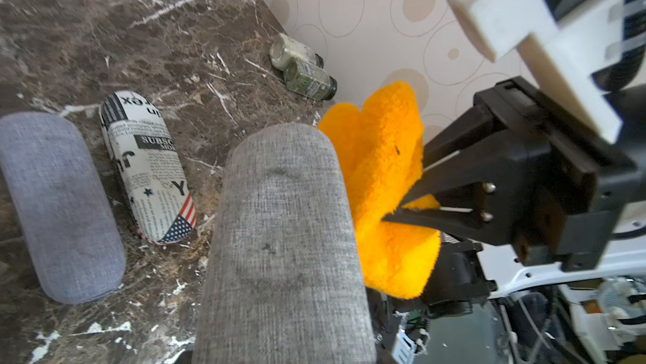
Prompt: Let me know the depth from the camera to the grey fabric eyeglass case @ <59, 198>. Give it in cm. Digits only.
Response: 21.9

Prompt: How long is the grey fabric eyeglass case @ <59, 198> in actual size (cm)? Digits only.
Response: 16.0

